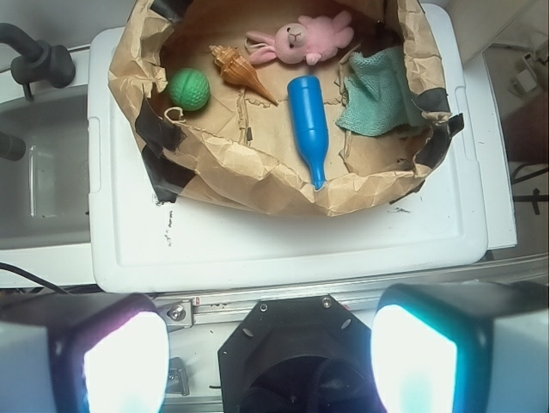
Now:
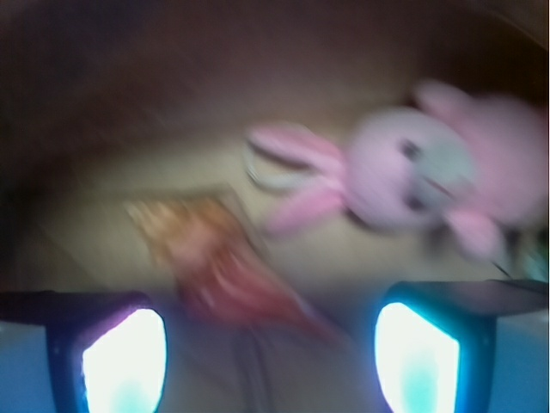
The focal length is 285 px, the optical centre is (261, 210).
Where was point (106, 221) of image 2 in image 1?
[198, 60]
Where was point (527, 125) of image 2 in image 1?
[327, 23]
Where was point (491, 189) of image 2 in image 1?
[315, 42]
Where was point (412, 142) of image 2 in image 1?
[290, 29]
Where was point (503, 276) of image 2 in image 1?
[337, 85]
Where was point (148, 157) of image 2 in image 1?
[213, 41]
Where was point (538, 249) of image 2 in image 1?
[349, 73]
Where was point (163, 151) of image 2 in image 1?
[218, 39]
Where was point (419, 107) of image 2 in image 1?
[297, 23]
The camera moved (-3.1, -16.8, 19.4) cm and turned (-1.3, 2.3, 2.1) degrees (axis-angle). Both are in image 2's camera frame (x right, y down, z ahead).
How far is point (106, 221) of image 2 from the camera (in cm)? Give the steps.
Match in image 1: (198, 60)
Lens distortion: small
With the camera's turn undone = (198, 60) rotated by (1.3, -2.3, -2.1) degrees = (179, 53)
Disparity in y = 53 − 221 = -168 px
Pixels from centre = 53 − 210 = -157 px
Depth = (focal length × move down − pixels from centre × move ahead) / disparity = (285 × (-16.8) − (-157) × 19.4) / (-168) = (-4788 − (-3045.8)) / (-168) = -1742.2 / (-168) = 10.4 cm
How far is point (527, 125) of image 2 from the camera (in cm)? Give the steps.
Match in image 1: (327, 23)
Lens distortion: too large to triangulate
Estimated depth ≈ 7.6 cm
